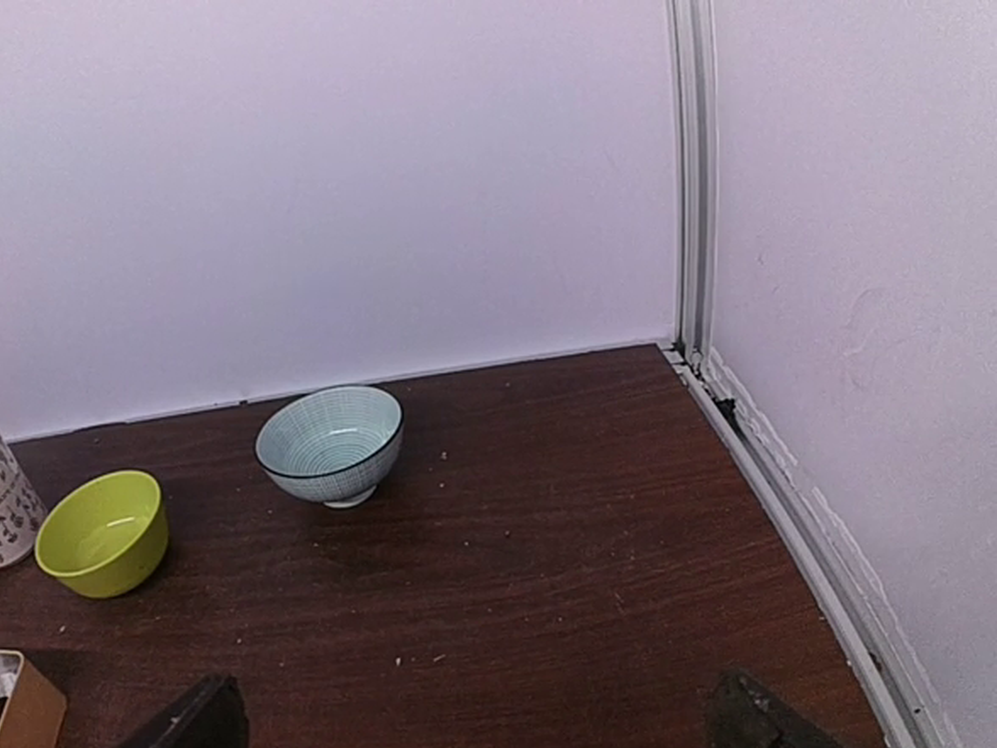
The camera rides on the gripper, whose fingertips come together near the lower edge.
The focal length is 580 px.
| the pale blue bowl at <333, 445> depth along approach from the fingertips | 13.1 inches. |
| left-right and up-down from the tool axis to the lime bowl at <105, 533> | 11.6 inches left / 6.7 inches down. |
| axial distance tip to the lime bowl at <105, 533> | 10.3 inches. |
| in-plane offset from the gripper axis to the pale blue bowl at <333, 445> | 4.1 inches left / 4.8 inches down. |
